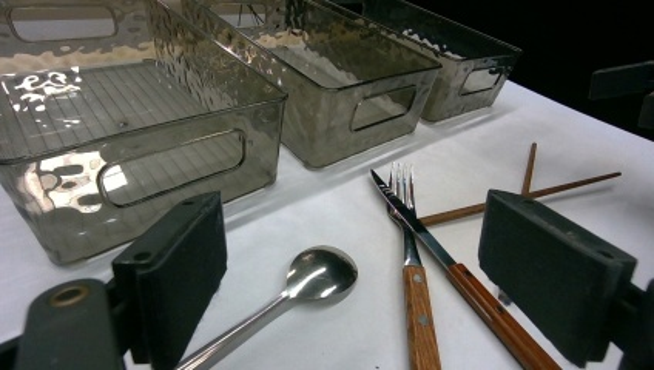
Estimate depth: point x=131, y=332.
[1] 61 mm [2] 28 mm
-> 1
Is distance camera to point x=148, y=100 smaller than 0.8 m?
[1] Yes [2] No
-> 1
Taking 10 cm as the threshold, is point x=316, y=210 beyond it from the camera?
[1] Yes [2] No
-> 1
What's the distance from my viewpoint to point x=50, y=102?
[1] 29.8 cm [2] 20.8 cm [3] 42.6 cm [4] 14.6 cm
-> 1
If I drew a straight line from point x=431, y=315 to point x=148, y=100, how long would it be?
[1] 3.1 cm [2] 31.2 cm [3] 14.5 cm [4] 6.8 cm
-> 2
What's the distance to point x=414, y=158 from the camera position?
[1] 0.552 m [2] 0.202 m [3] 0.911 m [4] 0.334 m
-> 4
